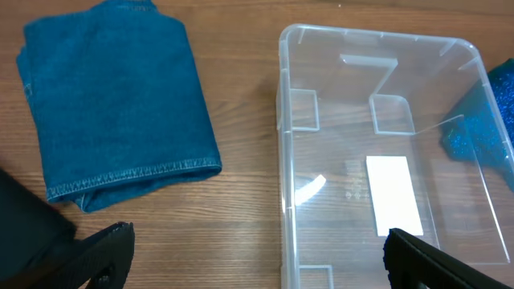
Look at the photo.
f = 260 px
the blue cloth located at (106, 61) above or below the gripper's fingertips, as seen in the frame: above
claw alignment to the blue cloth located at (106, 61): left 8.6 inches / up 0.7 inches
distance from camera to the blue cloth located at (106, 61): 14.6 inches
